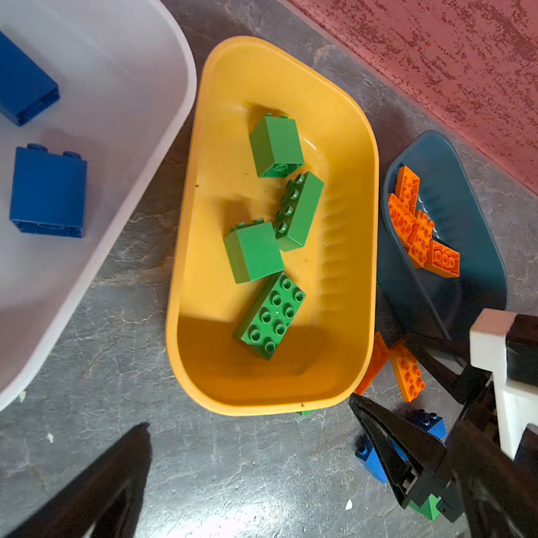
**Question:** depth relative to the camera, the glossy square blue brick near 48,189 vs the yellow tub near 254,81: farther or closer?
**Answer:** closer

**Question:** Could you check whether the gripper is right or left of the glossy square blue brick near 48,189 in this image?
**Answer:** right

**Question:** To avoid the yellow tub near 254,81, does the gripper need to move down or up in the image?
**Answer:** down

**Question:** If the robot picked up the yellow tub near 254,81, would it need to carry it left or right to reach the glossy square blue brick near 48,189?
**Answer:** left

